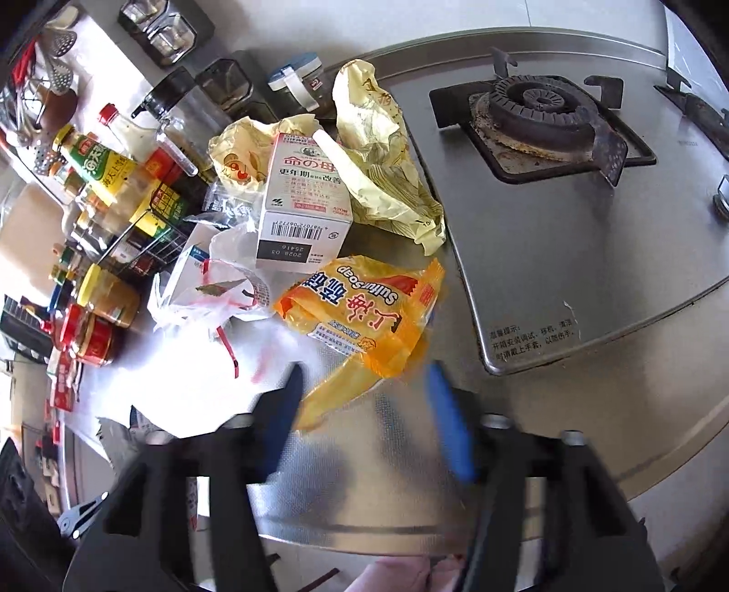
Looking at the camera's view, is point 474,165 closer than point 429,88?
Yes

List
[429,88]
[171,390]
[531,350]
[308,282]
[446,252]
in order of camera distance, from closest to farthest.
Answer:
[531,350]
[308,282]
[446,252]
[171,390]
[429,88]

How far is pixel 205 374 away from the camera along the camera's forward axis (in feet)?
0.728

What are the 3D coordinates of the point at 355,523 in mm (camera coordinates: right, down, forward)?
(-5, 133, 127)

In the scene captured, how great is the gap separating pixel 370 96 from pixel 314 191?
75 millimetres

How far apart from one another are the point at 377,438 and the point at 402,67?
0.510 metres

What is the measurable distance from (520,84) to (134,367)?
0.591 m

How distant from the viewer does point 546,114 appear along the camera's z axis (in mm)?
160

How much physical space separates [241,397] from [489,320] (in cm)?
18.5

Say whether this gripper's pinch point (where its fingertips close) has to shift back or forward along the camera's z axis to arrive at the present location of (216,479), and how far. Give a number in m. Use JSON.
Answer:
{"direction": "back", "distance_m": 0.079}

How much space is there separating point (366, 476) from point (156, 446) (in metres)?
0.119

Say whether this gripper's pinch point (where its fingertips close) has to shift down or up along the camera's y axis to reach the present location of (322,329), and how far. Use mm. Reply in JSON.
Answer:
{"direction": "up", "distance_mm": 21}

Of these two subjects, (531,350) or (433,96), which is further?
(433,96)

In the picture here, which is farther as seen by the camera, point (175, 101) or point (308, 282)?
point (175, 101)

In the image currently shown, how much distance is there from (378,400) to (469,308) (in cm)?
7.7

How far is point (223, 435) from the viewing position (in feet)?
0.218

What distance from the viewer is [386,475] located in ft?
0.446

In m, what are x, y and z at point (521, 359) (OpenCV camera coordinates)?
(0.081, 0.031, 0.127)

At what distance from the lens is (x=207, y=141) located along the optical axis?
0.817ft

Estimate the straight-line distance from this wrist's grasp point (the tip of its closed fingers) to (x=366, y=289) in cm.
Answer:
4.7

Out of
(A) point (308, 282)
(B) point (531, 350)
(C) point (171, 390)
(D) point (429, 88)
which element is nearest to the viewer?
(B) point (531, 350)

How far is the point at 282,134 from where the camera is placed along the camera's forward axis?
0.652 feet

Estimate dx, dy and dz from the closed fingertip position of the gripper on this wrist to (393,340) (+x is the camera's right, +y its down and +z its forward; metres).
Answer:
(0.014, -0.016, 0.009)

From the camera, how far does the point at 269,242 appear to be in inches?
6.63

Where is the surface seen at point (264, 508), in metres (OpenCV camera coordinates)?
(-0.070, 0.148, 0.148)

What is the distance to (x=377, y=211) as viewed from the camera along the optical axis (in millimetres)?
168

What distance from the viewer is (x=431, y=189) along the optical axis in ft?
0.679
